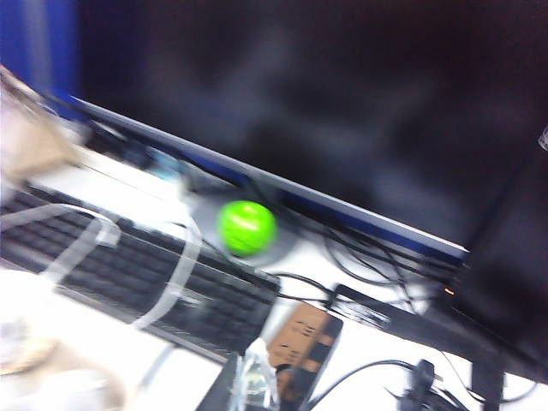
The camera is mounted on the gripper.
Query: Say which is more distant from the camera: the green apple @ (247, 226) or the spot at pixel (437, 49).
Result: The green apple @ (247, 226)
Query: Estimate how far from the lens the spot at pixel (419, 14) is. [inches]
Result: 15.5 in
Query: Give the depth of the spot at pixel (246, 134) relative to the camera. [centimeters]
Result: 53.4 cm
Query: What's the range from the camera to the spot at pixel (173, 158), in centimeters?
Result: 73.6 cm
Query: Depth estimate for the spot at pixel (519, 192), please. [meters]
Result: 0.436 m
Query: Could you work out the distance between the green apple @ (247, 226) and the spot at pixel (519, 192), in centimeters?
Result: 33.5 cm
